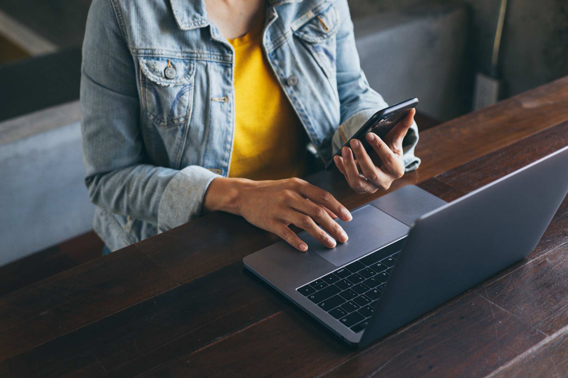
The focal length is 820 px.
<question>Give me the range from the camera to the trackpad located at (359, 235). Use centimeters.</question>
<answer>about 96.3 cm</answer>
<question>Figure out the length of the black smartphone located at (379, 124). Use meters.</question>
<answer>about 0.129 m</answer>
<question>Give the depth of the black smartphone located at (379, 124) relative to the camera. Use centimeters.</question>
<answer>about 94.9 cm</answer>
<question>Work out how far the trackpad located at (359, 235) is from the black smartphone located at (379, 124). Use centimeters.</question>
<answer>about 13.1 cm</answer>
